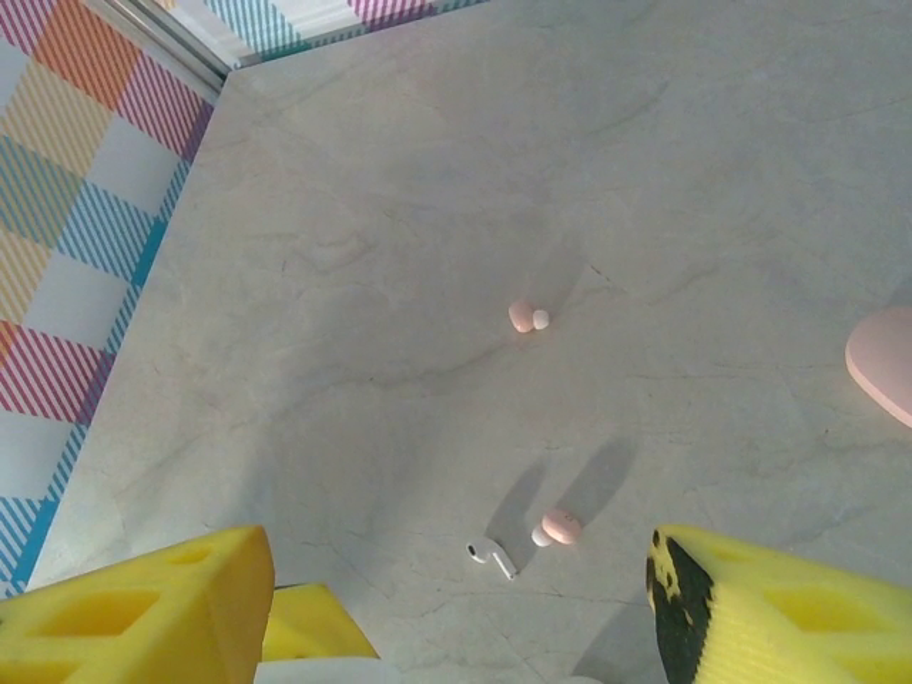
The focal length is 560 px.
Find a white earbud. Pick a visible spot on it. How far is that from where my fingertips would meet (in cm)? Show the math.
Where the fingertips would meet: at (458, 555), depth ≈ 9.3 cm
White earbud: at (482, 549), depth ≈ 32.4 cm
Ahead = object depth - fingertip depth = 32.4 - 9.3 = 23.1 cm
Right of the fingertips ≈ 1.8 cm
Down from the fingertips ≈ 8.4 cm
Straight-line distance = √(ahead² + right² + down²) = √(23.1² + 1.8² + 8.4²) = 24.6 cm
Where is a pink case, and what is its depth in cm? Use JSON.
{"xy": [878, 349], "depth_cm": 24.6}
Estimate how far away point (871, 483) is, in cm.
25.3
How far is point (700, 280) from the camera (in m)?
0.320
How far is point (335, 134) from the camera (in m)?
0.539
